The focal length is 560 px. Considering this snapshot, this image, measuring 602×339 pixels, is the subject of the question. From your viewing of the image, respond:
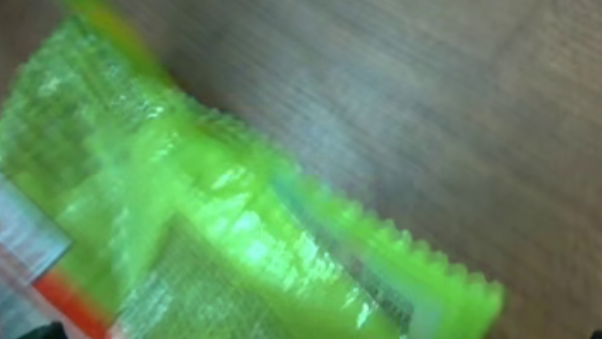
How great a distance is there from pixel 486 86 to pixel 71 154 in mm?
106

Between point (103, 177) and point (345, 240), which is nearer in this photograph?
point (345, 240)

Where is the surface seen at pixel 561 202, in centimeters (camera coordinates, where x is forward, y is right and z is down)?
(12.4, 5.9, 0.8)

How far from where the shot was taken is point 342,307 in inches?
3.99

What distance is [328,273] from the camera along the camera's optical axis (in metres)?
0.103

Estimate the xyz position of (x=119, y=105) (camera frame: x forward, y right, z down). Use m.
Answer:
(0.137, -0.044, -0.016)

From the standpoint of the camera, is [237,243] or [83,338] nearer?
[237,243]

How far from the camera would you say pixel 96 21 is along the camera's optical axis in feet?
0.497

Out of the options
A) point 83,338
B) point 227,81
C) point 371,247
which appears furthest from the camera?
point 227,81

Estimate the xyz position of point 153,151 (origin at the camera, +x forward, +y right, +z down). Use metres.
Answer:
(0.131, -0.034, -0.004)

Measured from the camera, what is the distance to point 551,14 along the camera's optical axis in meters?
0.136

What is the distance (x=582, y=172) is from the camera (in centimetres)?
12.4

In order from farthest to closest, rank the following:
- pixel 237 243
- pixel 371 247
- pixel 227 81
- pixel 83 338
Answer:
1. pixel 227 81
2. pixel 83 338
3. pixel 237 243
4. pixel 371 247

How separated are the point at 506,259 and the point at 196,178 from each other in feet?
0.237

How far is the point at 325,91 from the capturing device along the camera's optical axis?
15.4cm

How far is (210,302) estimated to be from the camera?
0.398 ft

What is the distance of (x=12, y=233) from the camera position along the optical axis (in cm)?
14.2

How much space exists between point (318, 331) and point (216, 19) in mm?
108

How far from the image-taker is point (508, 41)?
138mm

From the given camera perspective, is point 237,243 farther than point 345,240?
Yes

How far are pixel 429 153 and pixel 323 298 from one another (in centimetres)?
5.3

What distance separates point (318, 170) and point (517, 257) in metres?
0.054

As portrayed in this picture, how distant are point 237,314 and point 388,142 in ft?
0.190
